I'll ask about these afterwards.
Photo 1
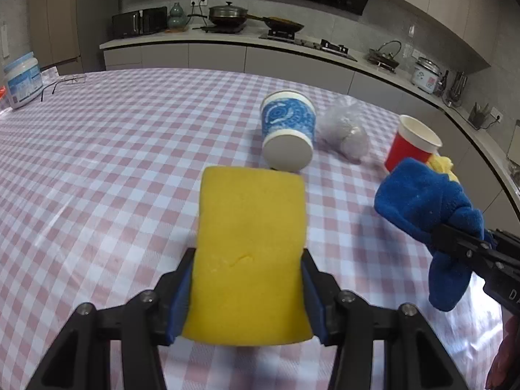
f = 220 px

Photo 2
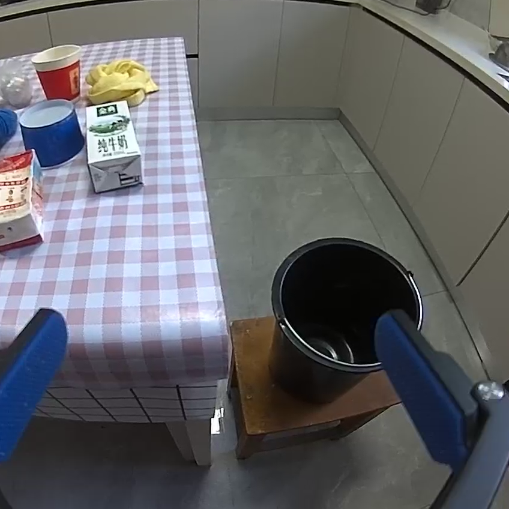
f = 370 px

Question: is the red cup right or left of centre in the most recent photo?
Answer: Left

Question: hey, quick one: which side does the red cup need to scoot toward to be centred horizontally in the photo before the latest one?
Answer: Left

